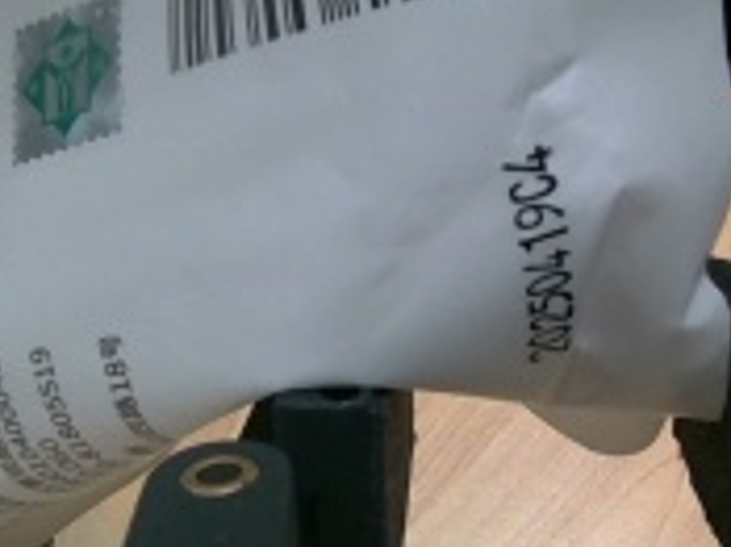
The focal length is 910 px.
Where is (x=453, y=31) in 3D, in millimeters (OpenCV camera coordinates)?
(6, -17, 64)

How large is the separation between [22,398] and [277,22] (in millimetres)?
38

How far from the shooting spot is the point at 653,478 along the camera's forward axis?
0.231 metres

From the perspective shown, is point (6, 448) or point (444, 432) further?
point (444, 432)

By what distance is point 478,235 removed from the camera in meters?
0.067

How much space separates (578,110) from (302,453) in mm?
33

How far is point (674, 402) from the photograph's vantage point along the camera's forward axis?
8.1 cm

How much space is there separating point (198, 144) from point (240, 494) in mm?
26

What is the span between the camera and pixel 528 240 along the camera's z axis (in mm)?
67

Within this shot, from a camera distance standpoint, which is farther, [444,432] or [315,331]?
[444,432]

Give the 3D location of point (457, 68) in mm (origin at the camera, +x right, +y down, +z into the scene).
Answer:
(7, -15, 64)

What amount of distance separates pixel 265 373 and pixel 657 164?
3.4 cm

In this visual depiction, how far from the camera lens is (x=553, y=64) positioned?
0.209 feet

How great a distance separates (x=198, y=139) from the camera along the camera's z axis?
69 millimetres

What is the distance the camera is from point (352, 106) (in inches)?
2.61

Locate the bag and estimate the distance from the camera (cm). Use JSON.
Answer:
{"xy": [265, 93], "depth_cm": 6.8}

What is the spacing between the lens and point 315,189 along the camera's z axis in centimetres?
6.8
